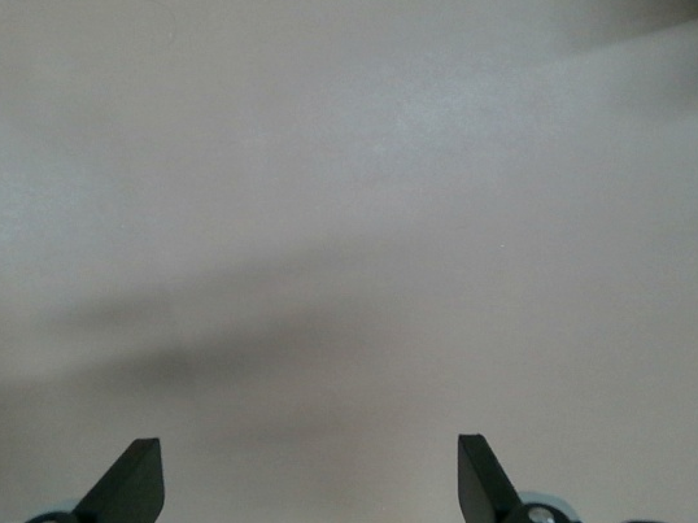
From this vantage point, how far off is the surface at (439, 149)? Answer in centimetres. 58 cm
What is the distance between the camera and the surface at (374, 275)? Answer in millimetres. 608 mm
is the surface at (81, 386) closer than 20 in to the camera no
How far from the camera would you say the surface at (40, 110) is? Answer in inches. 23 in
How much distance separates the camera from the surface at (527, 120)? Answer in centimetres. 57 cm
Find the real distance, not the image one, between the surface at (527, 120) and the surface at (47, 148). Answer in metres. 0.57 m
